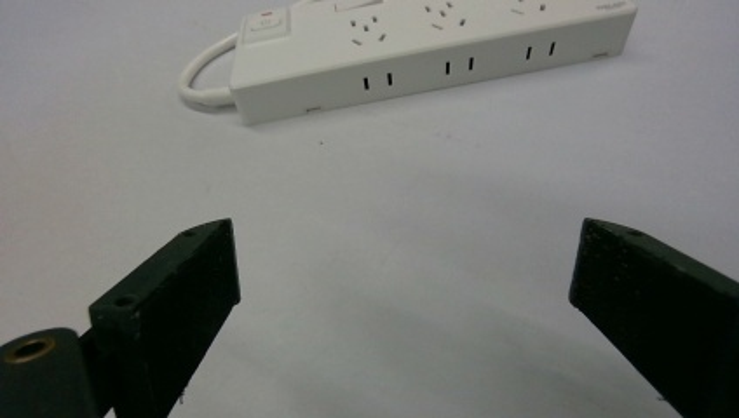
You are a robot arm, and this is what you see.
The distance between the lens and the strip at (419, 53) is 19.3 centimetres.
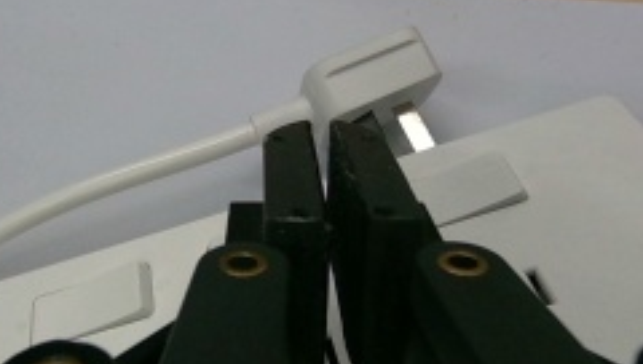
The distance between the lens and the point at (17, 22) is 25.8 centimetres.
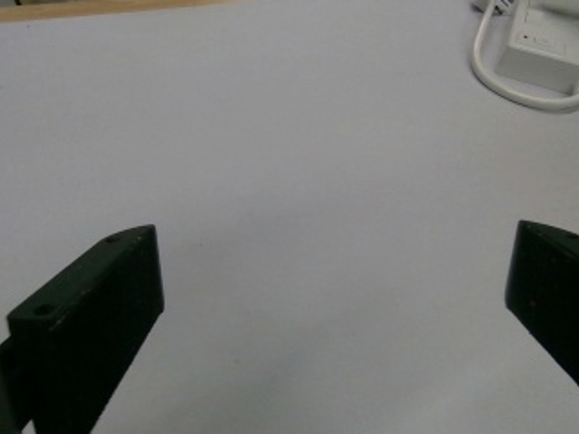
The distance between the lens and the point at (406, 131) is 25.9 centimetres.
